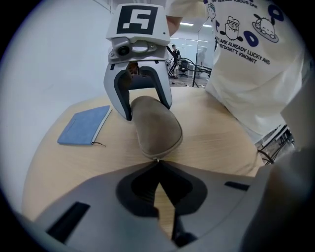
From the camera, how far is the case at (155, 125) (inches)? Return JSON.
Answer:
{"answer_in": 4.2}
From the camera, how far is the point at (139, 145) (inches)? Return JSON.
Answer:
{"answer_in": 5.7}
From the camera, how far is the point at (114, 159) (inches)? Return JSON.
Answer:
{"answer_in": 4.9}
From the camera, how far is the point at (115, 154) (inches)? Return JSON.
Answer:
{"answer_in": 5.2}
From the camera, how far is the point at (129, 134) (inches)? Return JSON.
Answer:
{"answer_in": 6.5}
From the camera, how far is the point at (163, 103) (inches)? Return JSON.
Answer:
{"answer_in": 5.6}
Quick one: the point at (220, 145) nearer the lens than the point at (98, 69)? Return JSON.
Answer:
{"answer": true}
